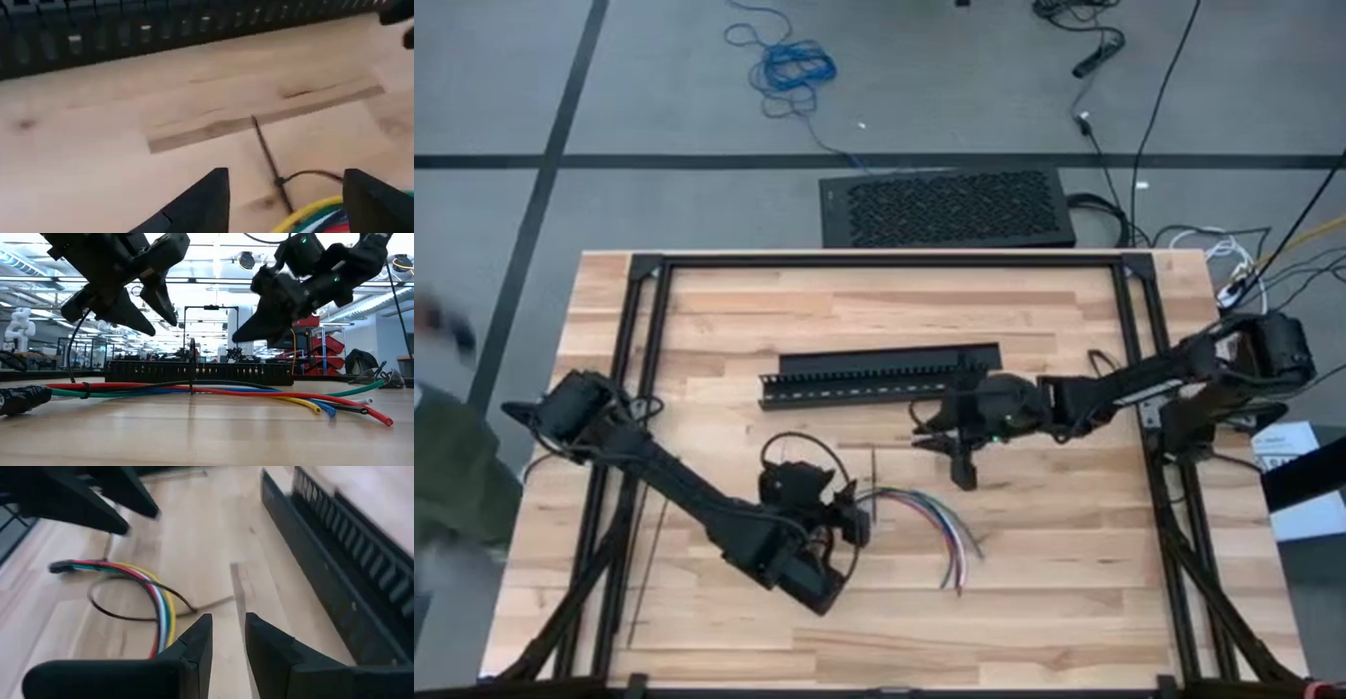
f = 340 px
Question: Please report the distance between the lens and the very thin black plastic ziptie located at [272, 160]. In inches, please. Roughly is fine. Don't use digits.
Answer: Eight inches

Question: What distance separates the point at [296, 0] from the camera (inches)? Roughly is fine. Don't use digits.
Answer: Eleven inches

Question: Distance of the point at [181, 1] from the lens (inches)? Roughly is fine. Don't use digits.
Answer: Nine inches

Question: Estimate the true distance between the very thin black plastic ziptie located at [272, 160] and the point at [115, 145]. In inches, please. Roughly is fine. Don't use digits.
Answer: Four inches

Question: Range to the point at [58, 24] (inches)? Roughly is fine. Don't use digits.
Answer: Eight inches

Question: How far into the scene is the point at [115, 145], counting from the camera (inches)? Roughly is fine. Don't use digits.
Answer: Eight inches

